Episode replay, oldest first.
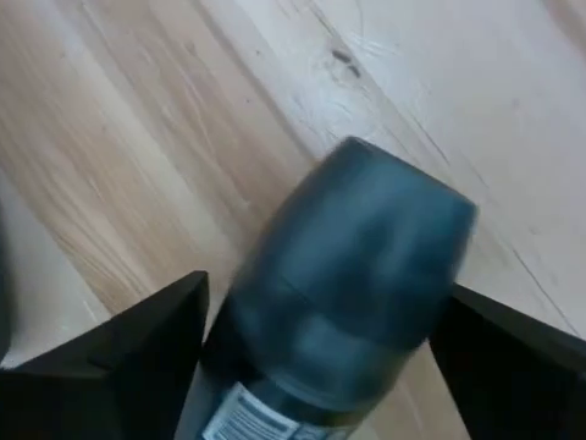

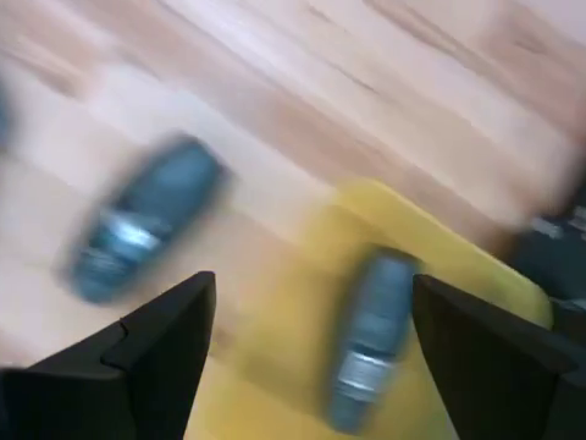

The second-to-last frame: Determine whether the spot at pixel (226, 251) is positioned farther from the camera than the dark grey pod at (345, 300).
Yes

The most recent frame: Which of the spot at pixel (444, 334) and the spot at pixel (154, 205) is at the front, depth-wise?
spot at pixel (444, 334)

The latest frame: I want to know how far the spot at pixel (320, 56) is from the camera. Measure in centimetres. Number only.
24.8

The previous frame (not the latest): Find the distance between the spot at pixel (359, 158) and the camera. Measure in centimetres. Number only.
8.5

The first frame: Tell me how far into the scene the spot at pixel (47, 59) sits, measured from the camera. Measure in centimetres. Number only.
11.7

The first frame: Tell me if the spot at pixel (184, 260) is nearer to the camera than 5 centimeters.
No

